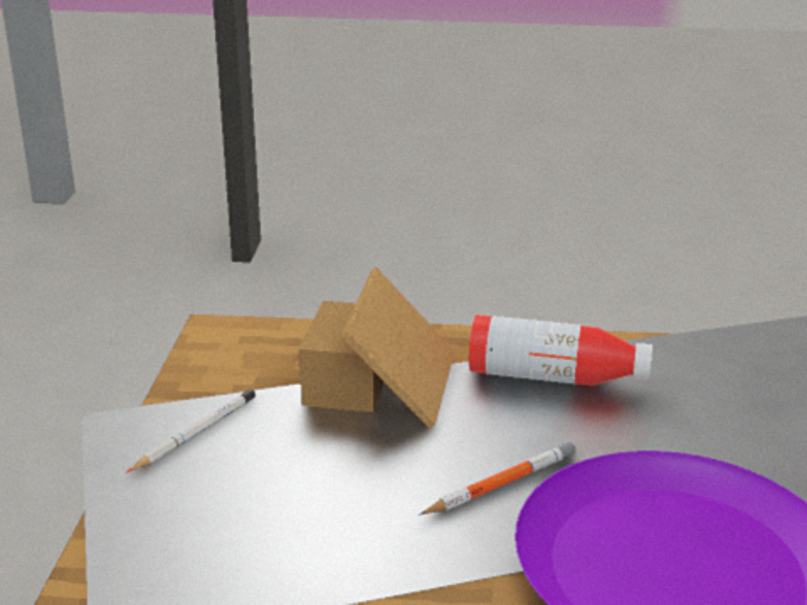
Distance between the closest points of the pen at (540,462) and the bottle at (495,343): 86mm
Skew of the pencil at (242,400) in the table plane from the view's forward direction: 36°
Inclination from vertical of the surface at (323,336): 90°
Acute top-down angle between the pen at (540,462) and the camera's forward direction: 55°
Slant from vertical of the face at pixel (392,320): 43°
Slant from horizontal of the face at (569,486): 34°
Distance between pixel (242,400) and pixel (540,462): 252mm
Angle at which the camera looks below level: 27°
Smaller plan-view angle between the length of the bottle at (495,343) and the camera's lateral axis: 13°
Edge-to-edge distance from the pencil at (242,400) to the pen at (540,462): 201mm
